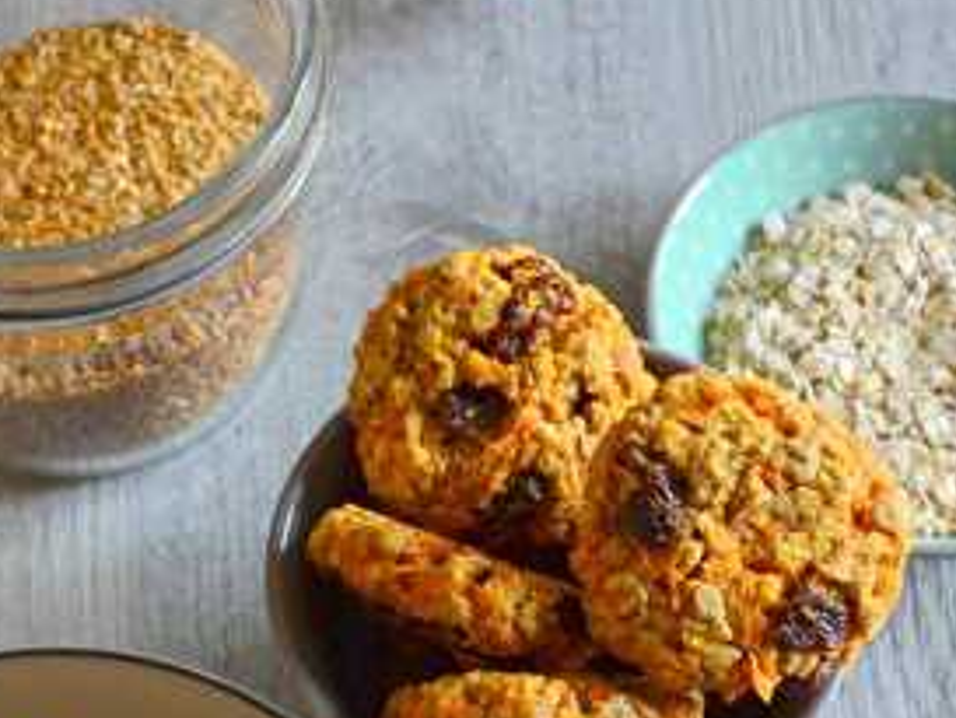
How far apart, point to point, are the glass jar at <29, 306> and pixel <646, 145>?
(a) 180 mm
(b) 311 mm
(c) 104 mm

(a) 180 mm

What's the depth of the black ceramic bowl at <379, 663> in this frame?
(a) 607 mm
(b) 2193 mm
(c) 4169 mm
(d) 1153 mm

(a) 607 mm

What's the depth to the golden seed in jar at <71, 138>?
(a) 417 mm
(b) 672 mm

(b) 672 mm

Please determine how far apart pixel <639, 642> and pixel <873, 264> are.
(a) 84 mm
(b) 162 mm
(c) 312 mm
(d) 43 mm

(b) 162 mm

As seen in the photo, which lies farther from the camera: pixel <684, 264> or the oatmeal cookie at <737, 541>?
(a) pixel <684, 264>
(b) the oatmeal cookie at <737, 541>

(a) pixel <684, 264>

